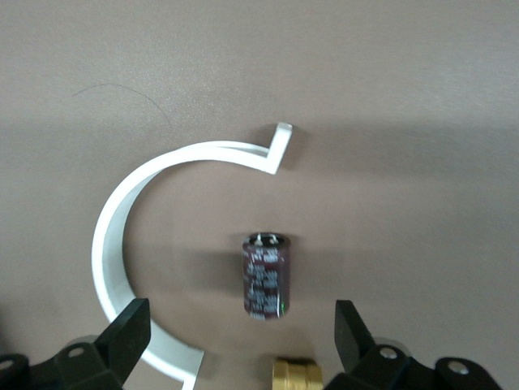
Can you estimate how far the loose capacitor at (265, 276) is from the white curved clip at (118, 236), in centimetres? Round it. 10
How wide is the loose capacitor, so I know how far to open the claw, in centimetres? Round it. 3
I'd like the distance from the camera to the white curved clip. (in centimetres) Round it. 21
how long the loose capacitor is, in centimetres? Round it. 5
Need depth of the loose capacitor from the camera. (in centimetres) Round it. 18
